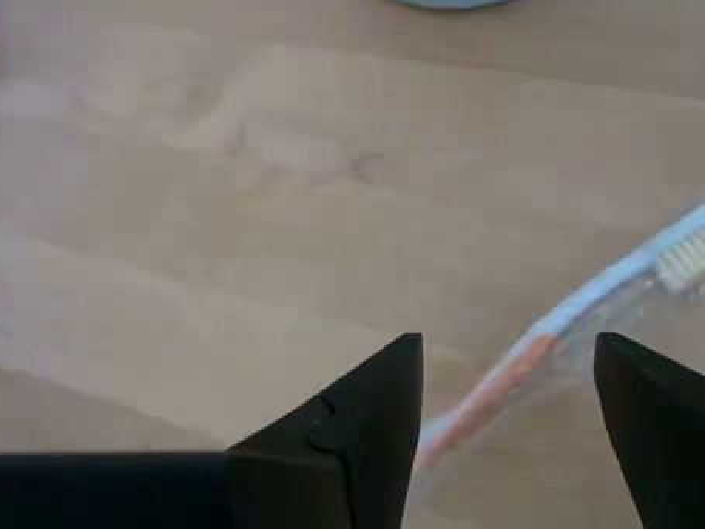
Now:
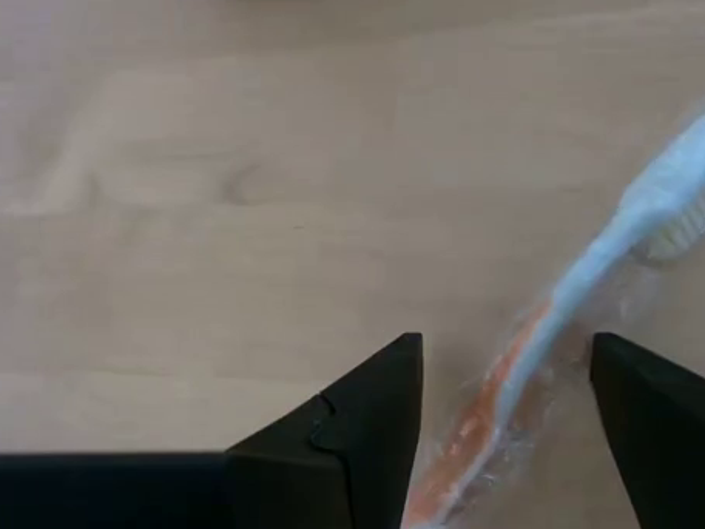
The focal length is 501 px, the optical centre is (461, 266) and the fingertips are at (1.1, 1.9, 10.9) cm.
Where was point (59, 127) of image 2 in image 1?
[216, 80]
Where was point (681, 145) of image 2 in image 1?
[697, 211]
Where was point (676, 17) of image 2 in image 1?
out of view
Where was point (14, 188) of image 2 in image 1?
[170, 122]
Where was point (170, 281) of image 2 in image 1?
[295, 230]
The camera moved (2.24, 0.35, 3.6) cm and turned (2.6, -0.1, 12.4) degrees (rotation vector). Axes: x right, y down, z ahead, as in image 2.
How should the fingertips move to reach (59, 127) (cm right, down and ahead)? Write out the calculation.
Same point in image 1: (216, 80)
Lens distortion: small
With the camera's turn undone = (216, 80) rotated by (-2.6, 0.1, -12.4) degrees = (189, 161)
Parallax in x = 189 − 59 = 130 px
Pixels from centre = 189 − 461 = -272 px
Depth = (focal length × move right − pixels from centre × move ahead) ÷ parallax = (501 × 2.24 − (-272) × 3.6) ÷ 130 = (1122.24 − (-979.2)) ÷ 130 = 2101.44 ÷ 130 = 16.2 cm
Right of the camera ≈ -13.2 cm
Down from the camera ≈ -4.6 cm
Offset = (right, down, depth) − fingertips = (-13.2, -4.6, 16.2) − (1.1, 1.9, 10.9) = (-14.3, -6.5, 5.3) cm
Would the fingertips close on that exact spot? no
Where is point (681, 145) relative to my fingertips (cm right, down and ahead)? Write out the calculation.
Same point in image 1: (697, 211)
Lens distortion: small
With the camera's turn undone = (697, 211) rotated by (-2.6, 0.1, -12.4) degrees = (682, 185)
Parallax in y = 185 − 145 = 40 px
Pixels from centre = 185 − 266 = -81 px
Depth = (focal length × move down − pixels from centre × move ahead) ÷ parallax = (501 × 0.35 − (-81) × 3.6) ÷ 40 = (175.35 − (-291.6)) ÷ 40 = 466.95 ÷ 40 = 11.7 cm
Right of the camera = (x − centre x) × depth ÷ focal length = (681 − 461) × 11.7 ÷ 501 = 5.1 cm
Down from the camera = (y − centre y) × depth ÷ focal length = (145 − 266) × 11.7 ÷ 501 = -2.8 cm
Offset = (right, down, depth) − fingertips = (5.1, -2.8, 11.7) − (1.1, 1.9, 10.9) = (4.0, -4.7, 0.8) cm
Would the fingertips close on that exact spot? no
